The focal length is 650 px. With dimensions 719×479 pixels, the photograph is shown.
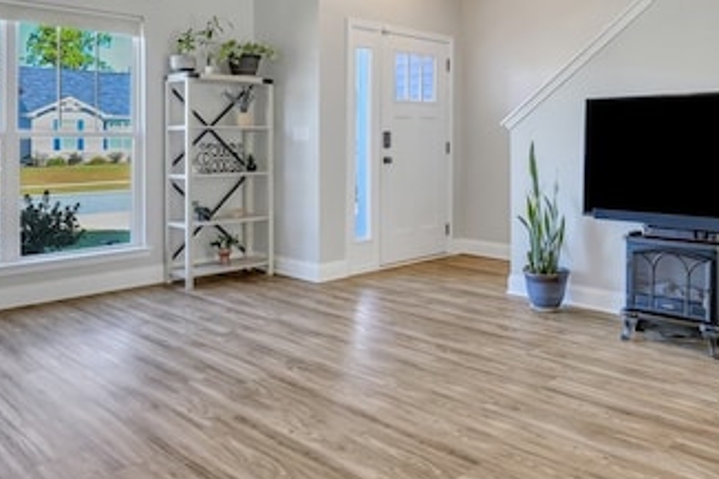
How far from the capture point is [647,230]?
361 centimetres

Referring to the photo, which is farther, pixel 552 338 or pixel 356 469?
pixel 552 338

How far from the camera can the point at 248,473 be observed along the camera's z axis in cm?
233

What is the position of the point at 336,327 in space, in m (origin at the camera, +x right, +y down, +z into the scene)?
(-0.12, 0.50, 3.96)

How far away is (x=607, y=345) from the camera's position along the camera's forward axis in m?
3.54

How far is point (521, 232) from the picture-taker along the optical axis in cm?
448

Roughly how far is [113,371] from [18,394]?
40 cm

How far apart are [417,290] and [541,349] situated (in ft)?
4.88

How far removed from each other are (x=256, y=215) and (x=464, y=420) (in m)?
3.22

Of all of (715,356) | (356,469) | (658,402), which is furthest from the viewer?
(715,356)

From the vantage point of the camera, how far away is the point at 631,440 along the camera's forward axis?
8.12 ft

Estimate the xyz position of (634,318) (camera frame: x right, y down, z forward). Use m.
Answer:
(1.53, 0.43, 3.64)

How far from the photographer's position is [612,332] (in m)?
3.76

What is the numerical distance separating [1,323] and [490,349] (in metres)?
2.94

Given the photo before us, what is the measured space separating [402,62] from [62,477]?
13.9 ft

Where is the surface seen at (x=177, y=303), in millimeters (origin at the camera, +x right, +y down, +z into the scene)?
(-1219, 406, 4623)

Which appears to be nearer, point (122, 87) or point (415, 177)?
point (122, 87)

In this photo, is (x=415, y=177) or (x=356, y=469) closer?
(x=356, y=469)

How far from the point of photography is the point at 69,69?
466 cm

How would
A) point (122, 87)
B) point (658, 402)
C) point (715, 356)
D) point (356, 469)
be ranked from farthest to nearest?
point (122, 87) → point (715, 356) → point (658, 402) → point (356, 469)

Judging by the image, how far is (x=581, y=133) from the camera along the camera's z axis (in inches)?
161

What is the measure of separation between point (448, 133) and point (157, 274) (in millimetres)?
2866

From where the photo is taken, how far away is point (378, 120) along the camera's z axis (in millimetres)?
5449
